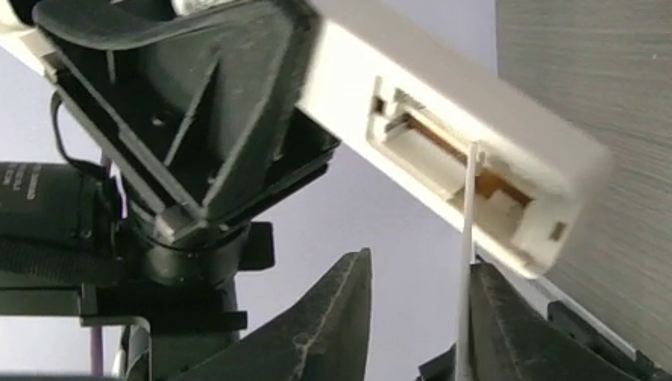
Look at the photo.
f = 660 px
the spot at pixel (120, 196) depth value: 32.3 cm.
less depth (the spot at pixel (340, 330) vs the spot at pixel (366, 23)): The spot at pixel (340, 330).
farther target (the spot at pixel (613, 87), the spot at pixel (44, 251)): The spot at pixel (613, 87).
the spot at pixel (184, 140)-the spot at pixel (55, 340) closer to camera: The spot at pixel (184, 140).
